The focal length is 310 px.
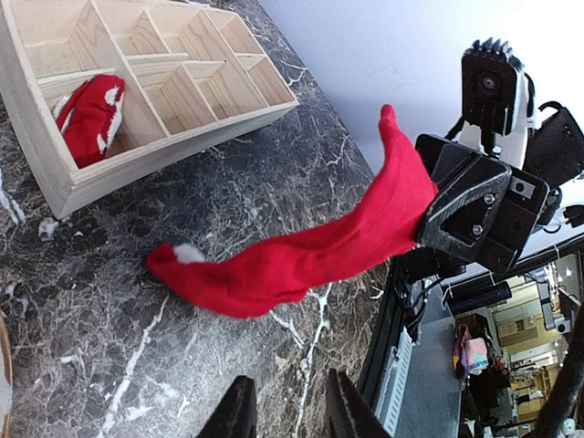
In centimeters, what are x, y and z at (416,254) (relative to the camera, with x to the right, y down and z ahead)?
(26.0, 6.7, 57.9)

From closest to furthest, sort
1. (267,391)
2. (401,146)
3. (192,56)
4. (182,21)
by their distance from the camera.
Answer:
(401,146) → (267,391) → (182,21) → (192,56)

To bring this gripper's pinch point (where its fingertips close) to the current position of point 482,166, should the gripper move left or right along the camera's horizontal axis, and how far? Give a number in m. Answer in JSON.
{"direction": "right", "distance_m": 0.111}

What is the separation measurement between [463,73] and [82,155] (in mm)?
234

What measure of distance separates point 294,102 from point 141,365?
0.330 metres

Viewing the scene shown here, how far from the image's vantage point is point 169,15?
0.271m

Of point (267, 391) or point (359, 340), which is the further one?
point (359, 340)

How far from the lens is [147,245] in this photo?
0.217m

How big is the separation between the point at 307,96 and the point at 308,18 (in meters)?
0.266

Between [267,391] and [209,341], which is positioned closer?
[209,341]

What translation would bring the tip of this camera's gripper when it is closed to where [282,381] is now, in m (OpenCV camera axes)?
(-0.004, 0.098, 0.174)

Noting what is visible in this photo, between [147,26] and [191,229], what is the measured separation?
0.205 meters

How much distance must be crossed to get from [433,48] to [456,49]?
53 mm

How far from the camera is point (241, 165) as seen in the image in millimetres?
336

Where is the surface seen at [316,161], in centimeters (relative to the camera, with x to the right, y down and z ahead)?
(4.9, -9.1, 48.1)

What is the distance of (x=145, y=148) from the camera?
0.180 metres

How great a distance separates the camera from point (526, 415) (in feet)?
8.200

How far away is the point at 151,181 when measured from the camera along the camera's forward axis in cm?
23.9

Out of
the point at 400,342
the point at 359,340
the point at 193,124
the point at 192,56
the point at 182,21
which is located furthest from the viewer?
the point at 400,342

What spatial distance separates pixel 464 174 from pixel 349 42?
2.071 ft

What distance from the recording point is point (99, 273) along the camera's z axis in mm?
180

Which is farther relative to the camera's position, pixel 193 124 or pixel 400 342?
pixel 400 342

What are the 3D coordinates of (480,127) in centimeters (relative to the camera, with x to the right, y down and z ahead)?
(12.0, -5.7, 16.1)

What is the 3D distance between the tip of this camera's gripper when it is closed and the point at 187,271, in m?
0.117

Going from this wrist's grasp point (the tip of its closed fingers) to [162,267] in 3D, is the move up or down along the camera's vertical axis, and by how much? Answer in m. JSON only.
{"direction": "up", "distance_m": 0.019}

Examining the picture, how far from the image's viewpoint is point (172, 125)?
27.3 centimetres

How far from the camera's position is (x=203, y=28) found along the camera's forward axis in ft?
1.004
